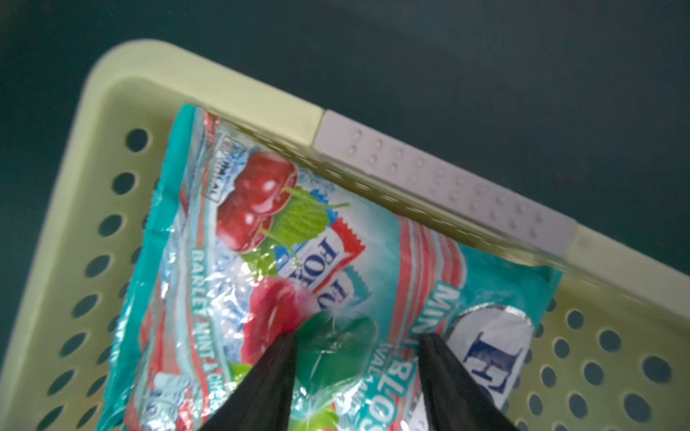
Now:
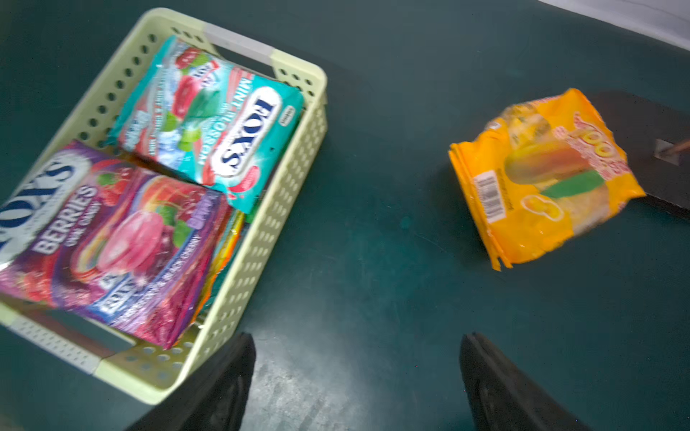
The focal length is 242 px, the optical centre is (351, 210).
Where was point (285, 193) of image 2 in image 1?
out of view
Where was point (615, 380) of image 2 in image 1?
out of view
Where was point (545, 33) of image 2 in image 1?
out of view
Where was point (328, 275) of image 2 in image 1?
out of view
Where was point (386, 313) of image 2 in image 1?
out of view
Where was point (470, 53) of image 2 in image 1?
out of view
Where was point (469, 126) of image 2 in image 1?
out of view
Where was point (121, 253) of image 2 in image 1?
out of view
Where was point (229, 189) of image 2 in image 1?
out of view
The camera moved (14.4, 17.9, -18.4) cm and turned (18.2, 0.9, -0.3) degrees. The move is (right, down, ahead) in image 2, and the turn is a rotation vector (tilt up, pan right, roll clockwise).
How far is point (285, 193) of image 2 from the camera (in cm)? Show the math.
In image 1: out of view, so can't triangulate
Depth ≈ 25.1 cm
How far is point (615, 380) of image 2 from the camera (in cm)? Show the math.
In image 1: out of view, so can't triangulate
Depth ≈ 25.8 cm
